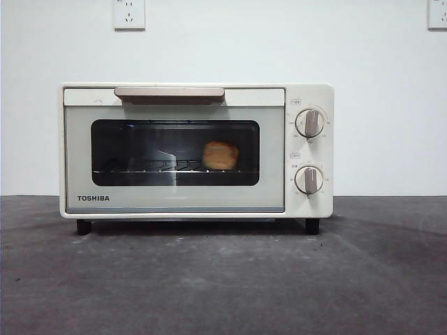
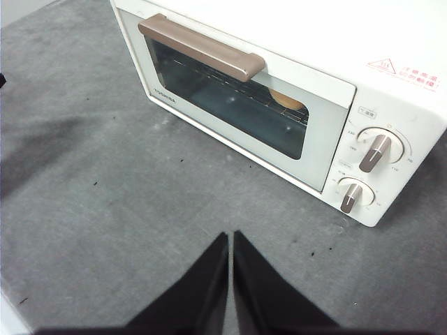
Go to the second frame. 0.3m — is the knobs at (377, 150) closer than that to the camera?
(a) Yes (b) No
a
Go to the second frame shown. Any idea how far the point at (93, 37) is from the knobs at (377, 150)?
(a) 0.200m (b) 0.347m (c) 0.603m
c
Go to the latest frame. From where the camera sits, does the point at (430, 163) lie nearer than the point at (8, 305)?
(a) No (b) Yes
a
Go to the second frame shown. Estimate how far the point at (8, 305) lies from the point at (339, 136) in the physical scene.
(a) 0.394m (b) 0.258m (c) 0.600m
a
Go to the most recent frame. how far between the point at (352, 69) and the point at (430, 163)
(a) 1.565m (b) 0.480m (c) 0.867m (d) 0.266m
d
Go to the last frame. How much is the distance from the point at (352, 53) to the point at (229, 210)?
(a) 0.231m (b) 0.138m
a
